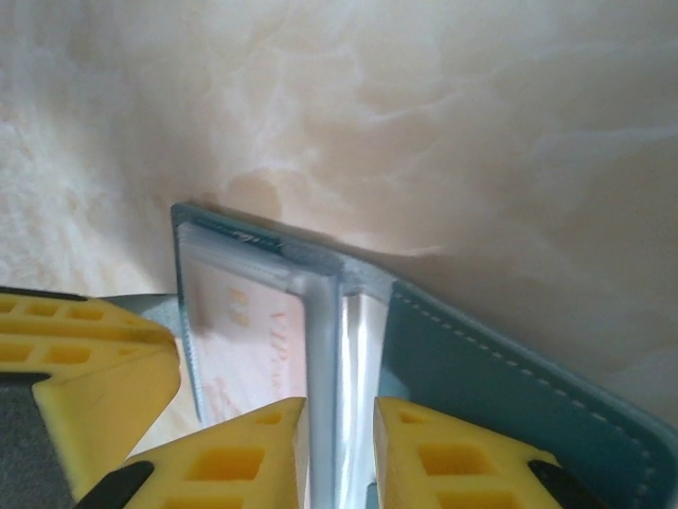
Q1. nearer the camera? the point at (266, 425) or the point at (217, 366)
A1. the point at (266, 425)

Q2. What's the distance to the point at (429, 287) from the camera position?
A2. 99 mm

Q3. Find the distance between the point at (139, 88) and the camera.
A3. 153 mm

Q4. What's the z-distance of the point at (280, 469) from the camera?
A4. 62 mm

Q5. Can you tell how far the point at (242, 109) is from the camera?
A5. 122 mm

Q6. Give me the depth of the point at (17, 256).
A6. 335 mm

